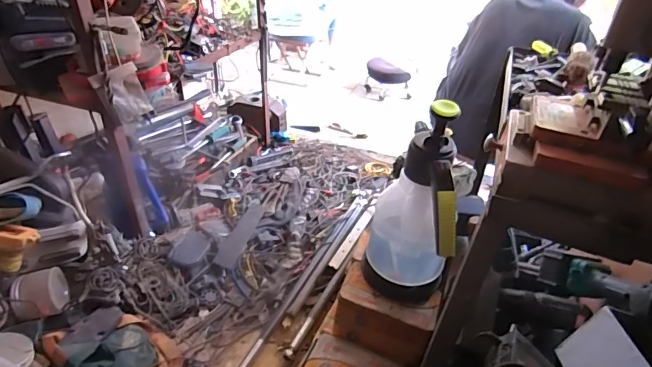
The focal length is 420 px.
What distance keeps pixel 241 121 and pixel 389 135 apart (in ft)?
4.48

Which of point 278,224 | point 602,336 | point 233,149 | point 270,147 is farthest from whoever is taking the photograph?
point 270,147

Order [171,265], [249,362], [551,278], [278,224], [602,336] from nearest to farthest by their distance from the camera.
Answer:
1. [602,336]
2. [551,278]
3. [249,362]
4. [171,265]
5. [278,224]

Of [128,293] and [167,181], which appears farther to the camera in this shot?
[167,181]

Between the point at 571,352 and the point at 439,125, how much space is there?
0.37 meters

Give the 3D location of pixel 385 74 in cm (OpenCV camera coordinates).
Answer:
(35.2, -64.7, 252.4)

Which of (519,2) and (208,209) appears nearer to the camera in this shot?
(208,209)

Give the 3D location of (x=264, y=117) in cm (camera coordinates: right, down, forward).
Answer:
(-20.6, -22.2, 143.2)

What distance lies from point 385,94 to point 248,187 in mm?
1549

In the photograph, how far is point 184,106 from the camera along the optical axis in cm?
135.6

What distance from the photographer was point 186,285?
0.92 m

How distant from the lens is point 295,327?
2.922ft

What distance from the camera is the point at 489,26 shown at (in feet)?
4.78

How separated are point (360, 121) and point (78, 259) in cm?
197.4

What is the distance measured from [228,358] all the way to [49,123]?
0.72 meters

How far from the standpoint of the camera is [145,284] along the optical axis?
876 millimetres

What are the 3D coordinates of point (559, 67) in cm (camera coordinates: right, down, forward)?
(39.9, -19.7, 72.3)

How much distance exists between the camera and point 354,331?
760 millimetres

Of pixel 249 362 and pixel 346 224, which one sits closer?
pixel 249 362

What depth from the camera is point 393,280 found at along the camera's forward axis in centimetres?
73.5

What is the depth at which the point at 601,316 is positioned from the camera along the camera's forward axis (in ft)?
1.88

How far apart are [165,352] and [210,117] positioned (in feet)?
2.54

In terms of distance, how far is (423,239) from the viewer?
68.0 centimetres
